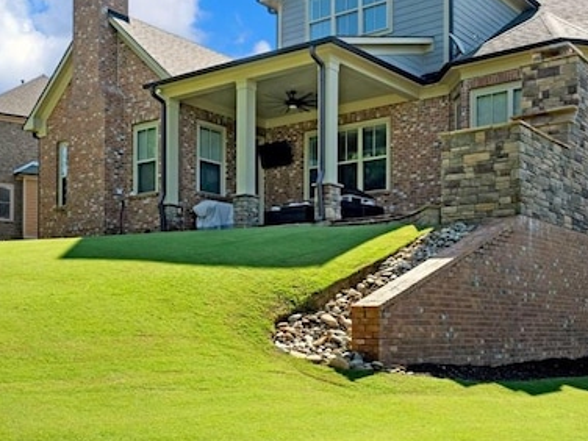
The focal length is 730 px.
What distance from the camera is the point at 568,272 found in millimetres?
12246

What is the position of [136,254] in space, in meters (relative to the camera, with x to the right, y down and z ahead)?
(-2.35, 0.51, 11.34)

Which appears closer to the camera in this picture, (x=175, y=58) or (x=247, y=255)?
(x=247, y=255)

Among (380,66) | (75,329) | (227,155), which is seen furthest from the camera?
(227,155)

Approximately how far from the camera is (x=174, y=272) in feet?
31.4

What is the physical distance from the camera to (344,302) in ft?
30.3

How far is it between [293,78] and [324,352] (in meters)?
10.0

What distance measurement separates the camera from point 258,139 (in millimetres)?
19895

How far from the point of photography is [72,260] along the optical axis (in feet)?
35.3

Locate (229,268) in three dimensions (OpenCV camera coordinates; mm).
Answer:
(-849, 635, 9846)

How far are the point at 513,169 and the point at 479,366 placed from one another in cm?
328

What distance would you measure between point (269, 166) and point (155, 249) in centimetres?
832

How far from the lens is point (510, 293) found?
1038 centimetres

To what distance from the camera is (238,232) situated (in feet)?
43.9

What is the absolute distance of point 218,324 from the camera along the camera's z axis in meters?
7.96

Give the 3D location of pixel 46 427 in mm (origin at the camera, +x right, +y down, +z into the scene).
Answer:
(-1598, 1348, 4934)

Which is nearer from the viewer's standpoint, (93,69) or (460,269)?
(460,269)

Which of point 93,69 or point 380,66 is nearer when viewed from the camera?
point 380,66

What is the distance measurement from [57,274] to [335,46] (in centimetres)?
792

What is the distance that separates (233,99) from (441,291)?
429 inches

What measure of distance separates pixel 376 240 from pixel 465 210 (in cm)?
155

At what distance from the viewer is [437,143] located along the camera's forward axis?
1657 cm

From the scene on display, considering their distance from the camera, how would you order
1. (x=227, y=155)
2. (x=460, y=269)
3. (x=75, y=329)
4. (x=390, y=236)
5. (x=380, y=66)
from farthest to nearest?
(x=227, y=155) → (x=380, y=66) → (x=390, y=236) → (x=460, y=269) → (x=75, y=329)
